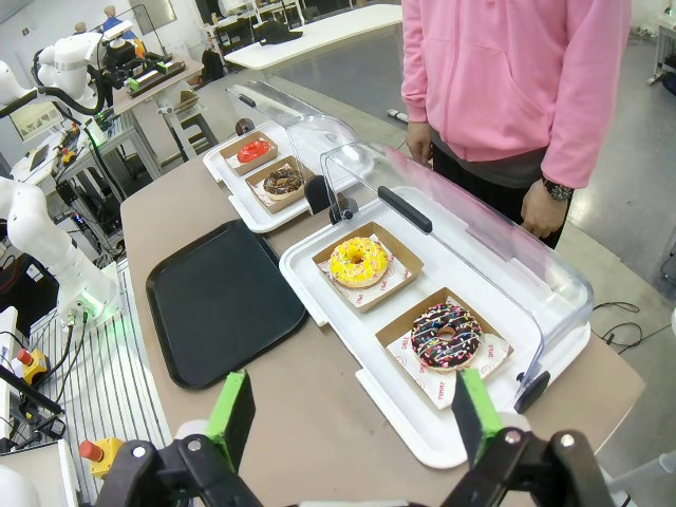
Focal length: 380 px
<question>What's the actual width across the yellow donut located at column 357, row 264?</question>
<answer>Around 9.2 cm across.</answer>
